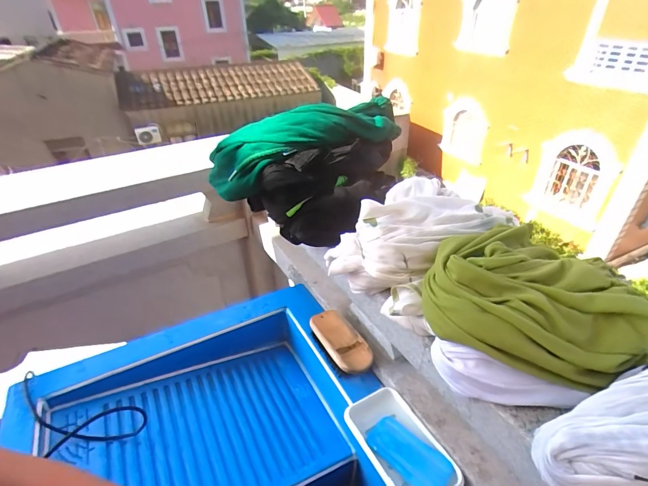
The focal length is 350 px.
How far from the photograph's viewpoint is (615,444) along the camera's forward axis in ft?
0.785

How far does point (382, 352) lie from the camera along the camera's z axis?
0.570 metres

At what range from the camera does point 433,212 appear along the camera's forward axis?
0.402 meters

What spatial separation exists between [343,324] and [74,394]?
1.387 ft

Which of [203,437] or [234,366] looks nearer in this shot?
[203,437]

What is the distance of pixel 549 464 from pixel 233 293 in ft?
2.968

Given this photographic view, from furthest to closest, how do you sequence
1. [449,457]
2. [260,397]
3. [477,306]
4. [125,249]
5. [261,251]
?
[261,251] > [125,249] > [260,397] > [449,457] > [477,306]

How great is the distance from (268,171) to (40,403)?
465mm

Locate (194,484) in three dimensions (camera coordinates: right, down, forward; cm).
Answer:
(-17.7, 33.1, 48.3)

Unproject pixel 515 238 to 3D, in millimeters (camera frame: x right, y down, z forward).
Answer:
(211, -5, 388)

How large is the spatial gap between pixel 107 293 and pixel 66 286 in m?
0.083

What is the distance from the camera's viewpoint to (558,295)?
0.324 metres

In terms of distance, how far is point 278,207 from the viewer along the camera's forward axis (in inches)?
19.66

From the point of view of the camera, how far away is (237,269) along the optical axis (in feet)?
3.316

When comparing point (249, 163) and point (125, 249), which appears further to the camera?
point (125, 249)

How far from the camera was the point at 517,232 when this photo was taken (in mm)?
389

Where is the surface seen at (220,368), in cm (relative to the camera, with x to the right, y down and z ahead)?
(-18.6, 22.6, 63.6)

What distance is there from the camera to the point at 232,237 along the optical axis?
941 mm

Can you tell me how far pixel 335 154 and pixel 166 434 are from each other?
486mm

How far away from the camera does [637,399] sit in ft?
0.880

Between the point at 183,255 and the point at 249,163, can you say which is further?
the point at 183,255

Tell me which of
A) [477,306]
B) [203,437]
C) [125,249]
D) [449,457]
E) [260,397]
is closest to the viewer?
[477,306]

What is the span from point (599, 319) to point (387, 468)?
0.298 m
